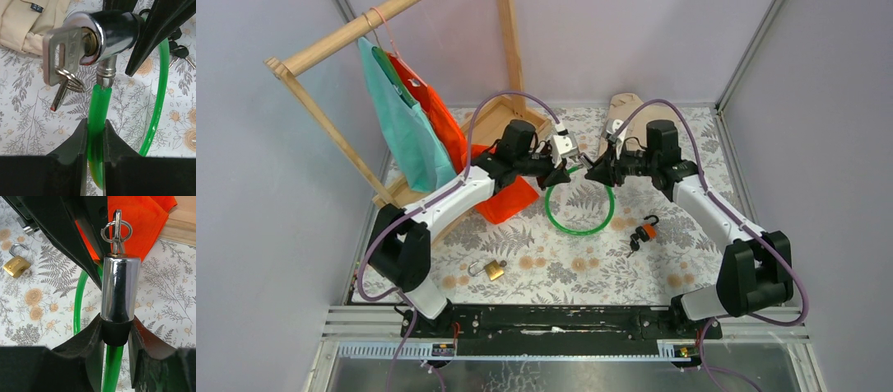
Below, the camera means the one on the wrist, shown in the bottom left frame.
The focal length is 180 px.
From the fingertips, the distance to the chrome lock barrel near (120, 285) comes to 6 centimeters.
